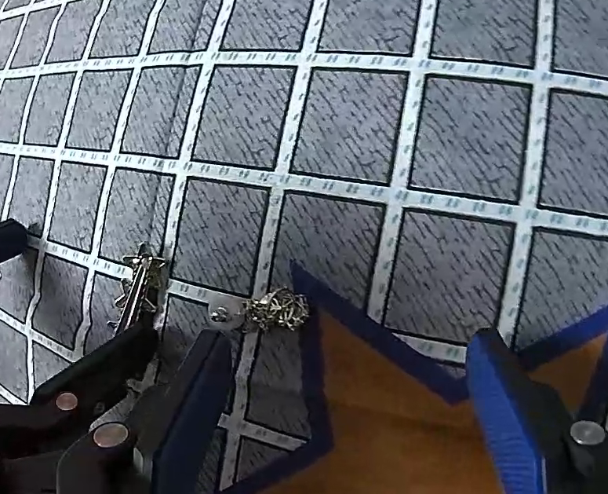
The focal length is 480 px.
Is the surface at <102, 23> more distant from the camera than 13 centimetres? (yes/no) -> Yes.
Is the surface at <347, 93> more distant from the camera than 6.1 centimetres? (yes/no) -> Yes.
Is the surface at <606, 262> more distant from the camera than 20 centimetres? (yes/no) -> No.
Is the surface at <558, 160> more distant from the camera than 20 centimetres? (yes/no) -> No.
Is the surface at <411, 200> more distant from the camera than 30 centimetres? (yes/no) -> No.
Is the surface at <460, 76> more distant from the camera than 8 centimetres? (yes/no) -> Yes.
